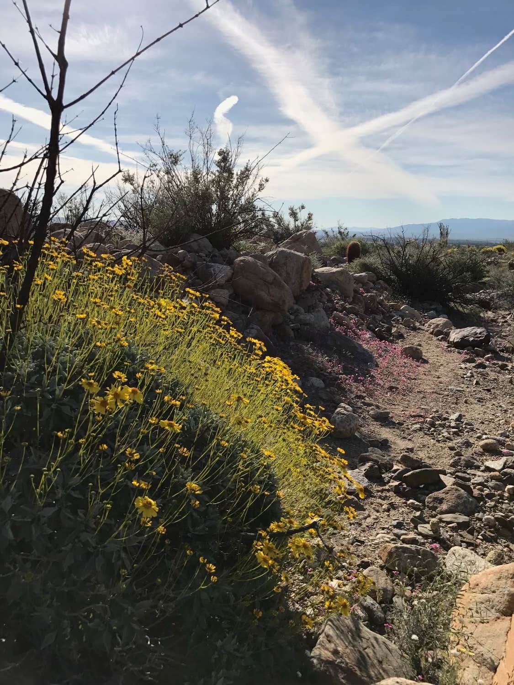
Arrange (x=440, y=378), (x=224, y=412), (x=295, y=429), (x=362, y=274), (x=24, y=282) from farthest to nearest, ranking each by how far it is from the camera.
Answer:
(x=362, y=274) > (x=440, y=378) > (x=295, y=429) > (x=224, y=412) > (x=24, y=282)

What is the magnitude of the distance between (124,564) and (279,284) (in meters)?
5.79

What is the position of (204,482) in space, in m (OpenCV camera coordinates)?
(-0.27, 0.73, 2.76)

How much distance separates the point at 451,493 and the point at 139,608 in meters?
3.17

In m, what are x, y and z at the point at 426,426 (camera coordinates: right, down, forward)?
(2.03, 1.01, 6.34)

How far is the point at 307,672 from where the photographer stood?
2.35m

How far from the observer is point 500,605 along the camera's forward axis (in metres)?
2.94

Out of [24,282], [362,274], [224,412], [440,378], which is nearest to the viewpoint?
[24,282]

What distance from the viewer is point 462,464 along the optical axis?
17.1 ft

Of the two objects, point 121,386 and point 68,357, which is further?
point 68,357

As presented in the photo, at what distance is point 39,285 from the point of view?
11.8 ft

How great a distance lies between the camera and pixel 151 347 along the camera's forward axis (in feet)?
11.7

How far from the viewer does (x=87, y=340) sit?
9.99 ft

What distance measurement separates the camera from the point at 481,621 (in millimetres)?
2930

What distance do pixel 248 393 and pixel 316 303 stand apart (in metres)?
5.20

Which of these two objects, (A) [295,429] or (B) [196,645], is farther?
(A) [295,429]

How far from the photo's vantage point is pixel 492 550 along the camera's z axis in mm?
3865

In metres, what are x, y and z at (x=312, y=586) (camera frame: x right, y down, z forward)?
(0.30, 1.35, 2.91)

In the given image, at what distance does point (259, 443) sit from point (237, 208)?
762cm

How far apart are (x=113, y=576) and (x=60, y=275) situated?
9.68 ft

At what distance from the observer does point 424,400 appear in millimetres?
7223

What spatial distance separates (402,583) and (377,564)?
0.88ft

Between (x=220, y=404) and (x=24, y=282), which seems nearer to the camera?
(x=24, y=282)
